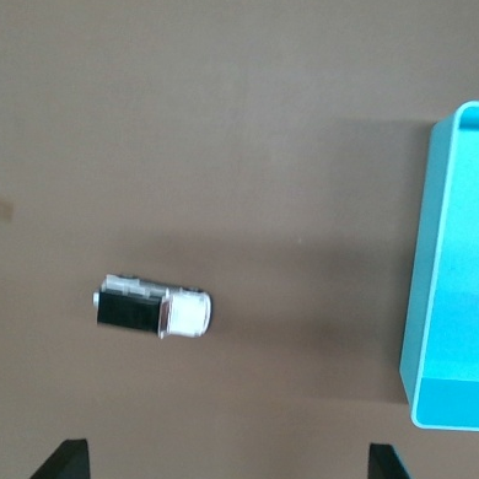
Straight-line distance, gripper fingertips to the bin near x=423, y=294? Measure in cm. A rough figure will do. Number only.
37

